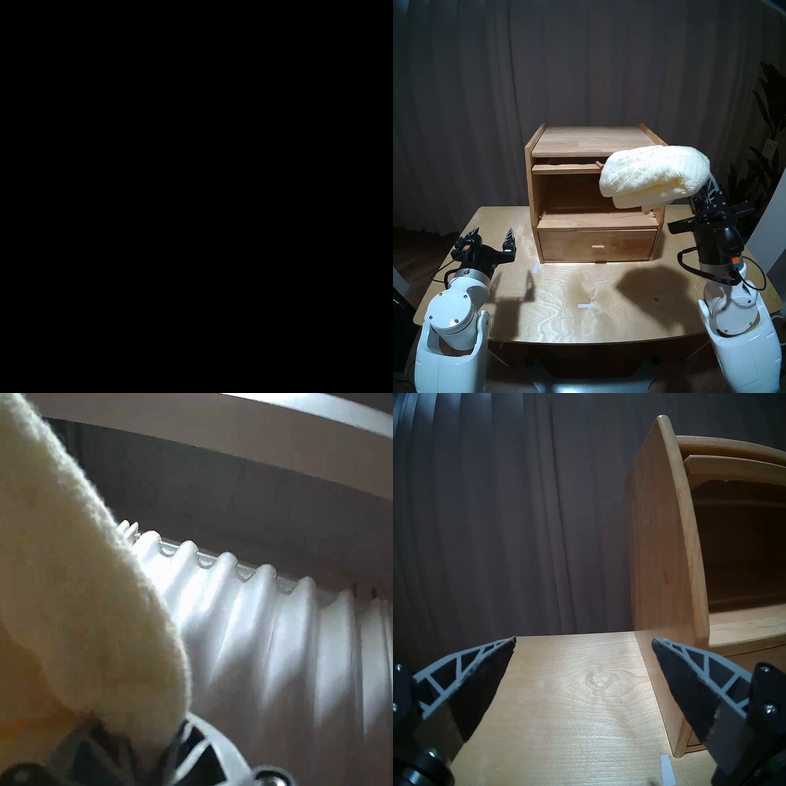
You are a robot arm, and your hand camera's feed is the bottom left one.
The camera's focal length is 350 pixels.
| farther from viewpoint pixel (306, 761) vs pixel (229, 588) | pixel (229, 588) |
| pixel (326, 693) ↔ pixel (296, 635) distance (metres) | 0.3 |
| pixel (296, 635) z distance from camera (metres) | 1.7 |
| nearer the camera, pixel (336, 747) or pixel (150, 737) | pixel (150, 737) |
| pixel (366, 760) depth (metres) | 1.2 |
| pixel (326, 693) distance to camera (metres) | 1.5 |
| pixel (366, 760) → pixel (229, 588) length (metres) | 1.0 |
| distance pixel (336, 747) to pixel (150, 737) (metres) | 1.4 |
